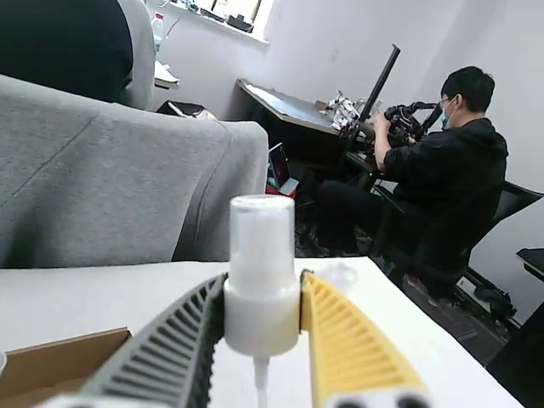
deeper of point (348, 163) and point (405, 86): point (405, 86)
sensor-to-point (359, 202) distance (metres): 2.12
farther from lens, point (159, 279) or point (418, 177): point (418, 177)
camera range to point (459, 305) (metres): 2.94
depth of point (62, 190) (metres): 0.45
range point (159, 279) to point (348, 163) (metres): 2.19
